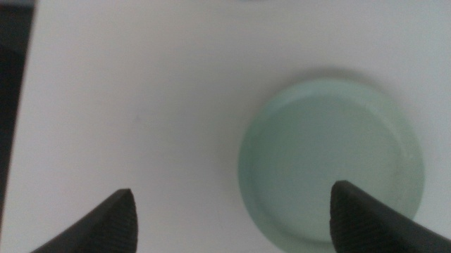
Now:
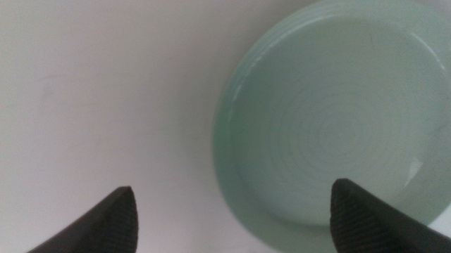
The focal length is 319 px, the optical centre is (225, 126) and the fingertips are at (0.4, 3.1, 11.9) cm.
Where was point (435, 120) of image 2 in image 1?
[393, 167]
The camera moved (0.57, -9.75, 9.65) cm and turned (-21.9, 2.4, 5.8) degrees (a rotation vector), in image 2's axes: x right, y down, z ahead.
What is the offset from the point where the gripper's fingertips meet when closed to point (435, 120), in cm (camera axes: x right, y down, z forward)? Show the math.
Same point in image 1: (393, 167)
Lens distortion: small
Corrected for the turn = (393, 167) rotated by (21.9, -2.4, -5.8) degrees = (379, 27)
Parallax in y = 27 − 120 = -93 px
Pixels from centre = 27 − 126 = -99 px
Depth = (focal length × move down − pixels from centre × move ahead) ÷ parallax = (319 × (-9.75) − (-99) × 9.65) ÷ (-93) = (-3110.25 − (-955.35)) ÷ (-93) = -2154.9 ÷ (-93) = 23.2 cm
Right of the camera = (x − centre x) × depth ÷ focal length = (435 − 225) × 23.2 ÷ 319 = 15.3 cm
Down from the camera = (y − centre y) × depth ÷ focal length = (120 − 126) × 23.2 ÷ 319 = -0.4 cm
From the fingertips = (right, down, depth) − fingertips = (15.3, -0.4, 23.2) − (0.4, 3.1, 11.9) = (14.9, -3.5, 11.3) cm
Between the fingers? no
